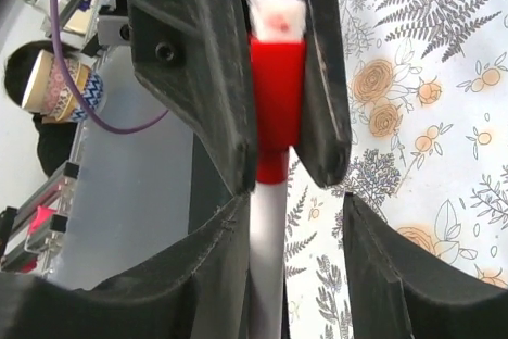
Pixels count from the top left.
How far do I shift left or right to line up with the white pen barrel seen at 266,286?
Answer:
Left: 7 mm
